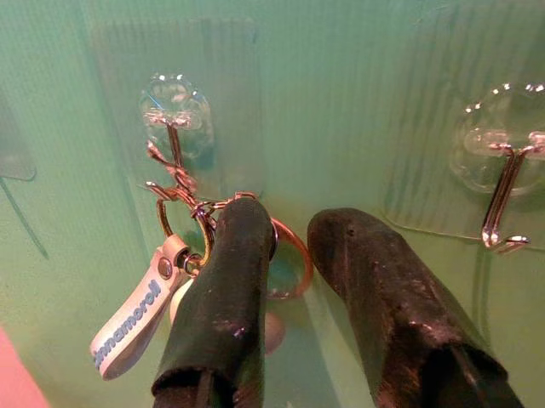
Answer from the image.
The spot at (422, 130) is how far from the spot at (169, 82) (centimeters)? about 7.3 cm
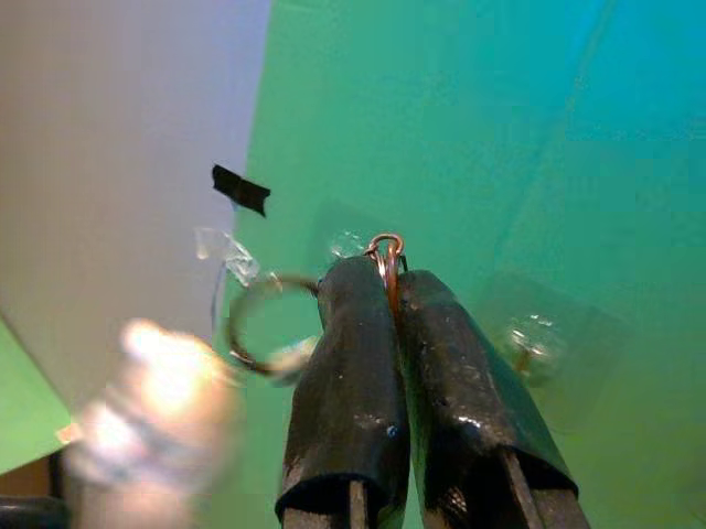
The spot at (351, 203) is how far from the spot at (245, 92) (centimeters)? about 13.1 cm
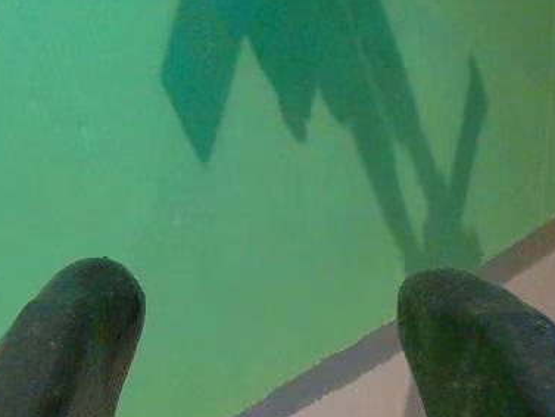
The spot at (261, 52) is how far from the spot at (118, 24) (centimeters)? about 6.4 cm
